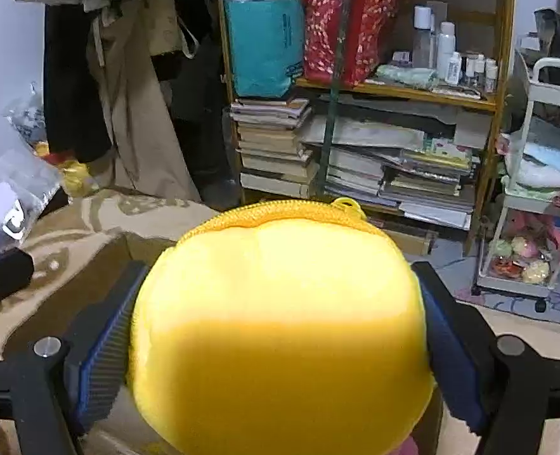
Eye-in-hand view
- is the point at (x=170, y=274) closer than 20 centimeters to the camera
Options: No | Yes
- Yes
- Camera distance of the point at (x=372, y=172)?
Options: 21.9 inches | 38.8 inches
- 38.8 inches
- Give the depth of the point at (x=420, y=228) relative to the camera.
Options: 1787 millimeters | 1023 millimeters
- 1023 millimeters
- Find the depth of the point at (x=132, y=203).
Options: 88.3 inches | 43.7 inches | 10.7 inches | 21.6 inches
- 21.6 inches
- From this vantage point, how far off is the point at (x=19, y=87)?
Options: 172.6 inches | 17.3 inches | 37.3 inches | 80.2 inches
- 37.3 inches
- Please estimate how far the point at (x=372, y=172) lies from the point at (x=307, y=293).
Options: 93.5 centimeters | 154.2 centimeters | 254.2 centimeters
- 93.5 centimeters
